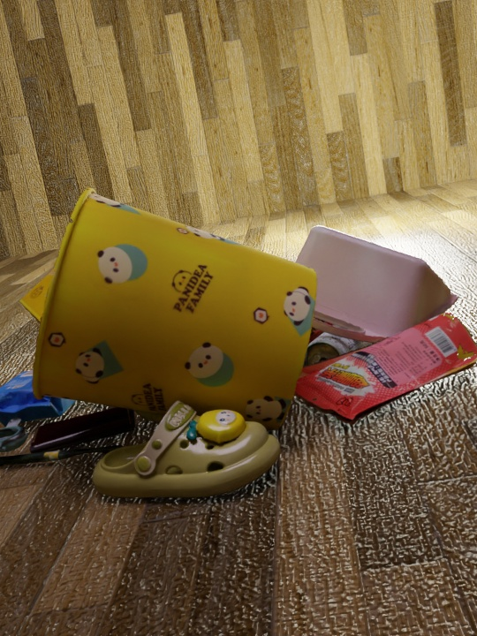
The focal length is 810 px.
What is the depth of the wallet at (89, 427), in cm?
98.1
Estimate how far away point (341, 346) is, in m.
1.030
